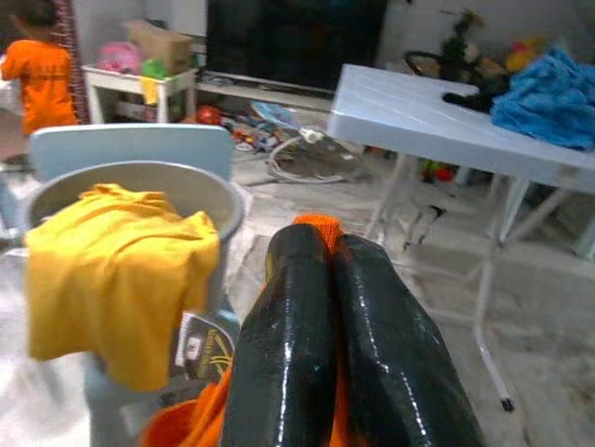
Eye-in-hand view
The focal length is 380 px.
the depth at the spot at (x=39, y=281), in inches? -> 18.3 in
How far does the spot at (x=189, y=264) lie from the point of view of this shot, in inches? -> 19.5 in
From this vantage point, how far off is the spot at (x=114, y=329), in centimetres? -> 48.6 cm
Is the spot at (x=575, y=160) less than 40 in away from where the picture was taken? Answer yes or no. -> yes
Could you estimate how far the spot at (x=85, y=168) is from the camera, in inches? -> 28.3 in
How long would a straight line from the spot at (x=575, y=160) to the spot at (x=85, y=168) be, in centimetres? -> 85.5 cm
